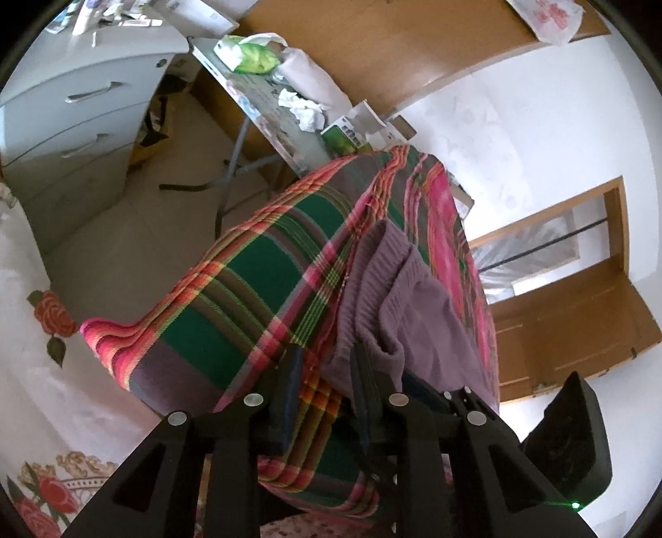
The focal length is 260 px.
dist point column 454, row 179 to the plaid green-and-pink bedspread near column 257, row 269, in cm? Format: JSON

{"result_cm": 154.7}

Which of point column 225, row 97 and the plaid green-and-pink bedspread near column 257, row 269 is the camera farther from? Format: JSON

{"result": "point column 225, row 97"}

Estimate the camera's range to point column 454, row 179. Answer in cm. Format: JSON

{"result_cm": 131.0}

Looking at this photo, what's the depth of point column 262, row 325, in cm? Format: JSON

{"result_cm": 12.2}

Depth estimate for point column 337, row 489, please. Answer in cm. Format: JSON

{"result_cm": 11.7}

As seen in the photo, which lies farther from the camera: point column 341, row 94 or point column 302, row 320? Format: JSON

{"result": "point column 341, row 94"}

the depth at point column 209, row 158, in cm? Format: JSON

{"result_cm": 92.8}

